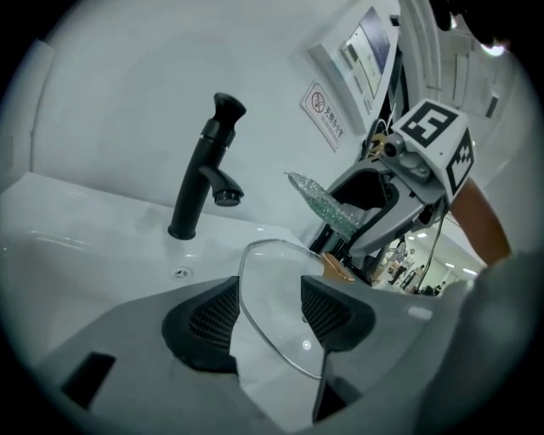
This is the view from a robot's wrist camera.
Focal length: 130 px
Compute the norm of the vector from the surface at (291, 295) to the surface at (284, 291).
Estimated: 0.024 m.
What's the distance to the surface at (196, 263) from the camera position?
Estimated at 0.172 m.
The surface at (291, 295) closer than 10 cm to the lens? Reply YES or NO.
NO.
